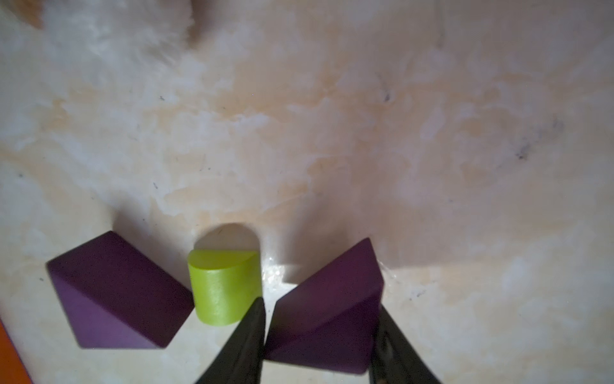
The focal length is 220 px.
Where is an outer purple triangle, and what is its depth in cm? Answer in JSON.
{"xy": [327, 314], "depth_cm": 8.2}
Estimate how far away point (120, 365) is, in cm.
13.9
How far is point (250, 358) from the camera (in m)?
0.07
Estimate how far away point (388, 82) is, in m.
0.09
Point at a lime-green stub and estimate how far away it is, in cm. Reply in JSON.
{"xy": [224, 272], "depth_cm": 9.9}
